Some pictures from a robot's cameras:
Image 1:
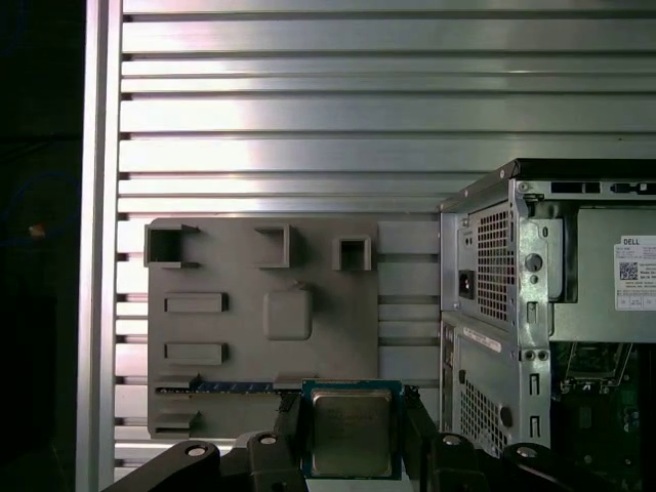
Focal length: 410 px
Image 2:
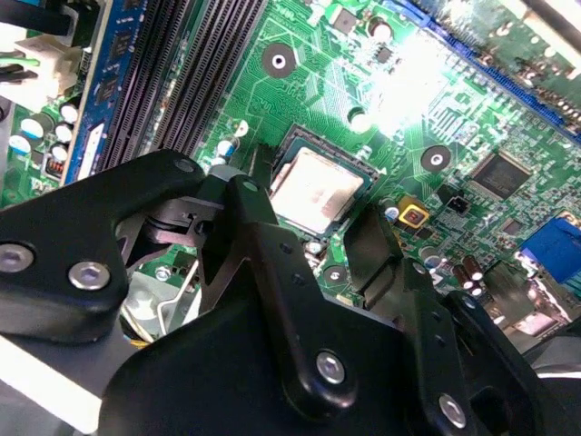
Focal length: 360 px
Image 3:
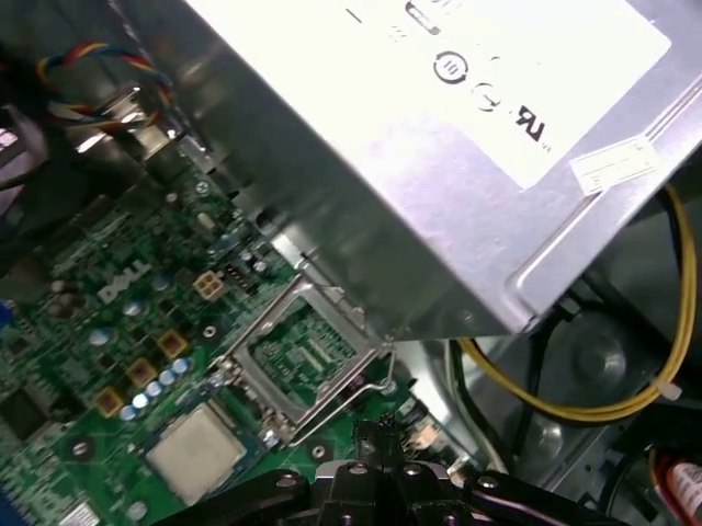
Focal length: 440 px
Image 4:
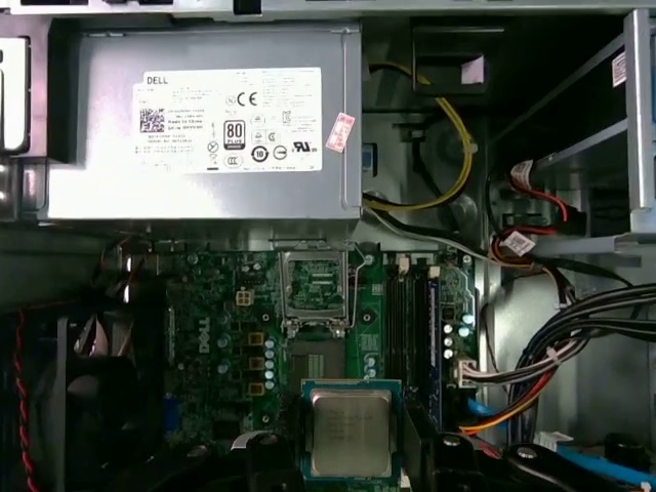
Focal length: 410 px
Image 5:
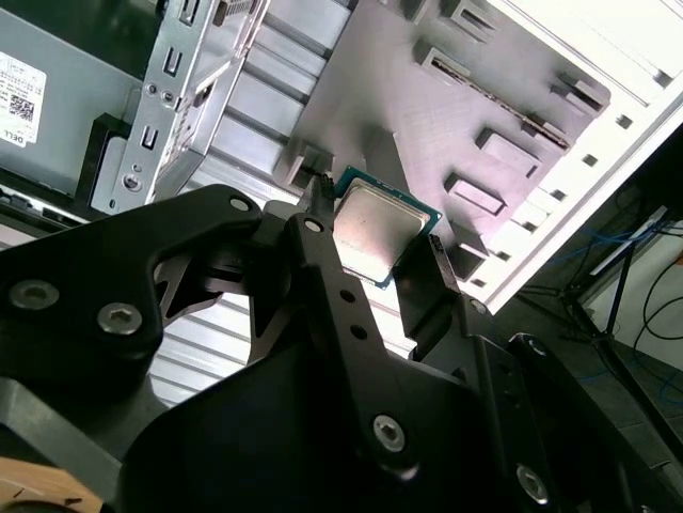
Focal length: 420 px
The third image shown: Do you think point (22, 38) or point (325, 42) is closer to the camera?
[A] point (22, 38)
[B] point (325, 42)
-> B
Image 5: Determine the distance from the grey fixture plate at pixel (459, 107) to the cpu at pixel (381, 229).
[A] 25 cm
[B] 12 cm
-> A
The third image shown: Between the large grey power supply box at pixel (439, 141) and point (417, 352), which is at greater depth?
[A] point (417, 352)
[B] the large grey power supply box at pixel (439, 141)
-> A
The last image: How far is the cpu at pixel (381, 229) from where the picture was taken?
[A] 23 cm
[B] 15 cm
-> B
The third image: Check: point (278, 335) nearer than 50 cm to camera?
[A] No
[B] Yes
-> B
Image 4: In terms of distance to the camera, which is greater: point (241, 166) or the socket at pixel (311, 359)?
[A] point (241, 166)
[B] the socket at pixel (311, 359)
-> B
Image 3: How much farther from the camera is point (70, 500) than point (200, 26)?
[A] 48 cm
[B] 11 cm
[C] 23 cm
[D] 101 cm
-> B
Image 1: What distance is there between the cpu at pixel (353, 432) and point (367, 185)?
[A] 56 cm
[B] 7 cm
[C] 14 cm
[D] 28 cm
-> D
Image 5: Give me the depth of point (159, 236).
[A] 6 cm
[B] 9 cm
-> B
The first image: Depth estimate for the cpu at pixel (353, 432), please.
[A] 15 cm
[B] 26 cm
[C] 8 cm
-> A
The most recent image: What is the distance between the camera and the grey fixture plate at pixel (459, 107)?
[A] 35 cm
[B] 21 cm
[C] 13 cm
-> A
